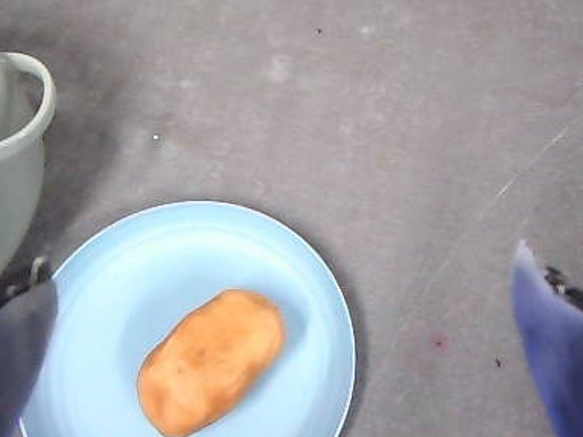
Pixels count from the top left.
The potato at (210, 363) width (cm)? Somewhere near 5.4 cm.
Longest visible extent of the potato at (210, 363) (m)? Around 0.093 m long.
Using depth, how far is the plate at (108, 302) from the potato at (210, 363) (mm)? Estimated: 102 mm.
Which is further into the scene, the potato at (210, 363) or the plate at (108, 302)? That would be the plate.
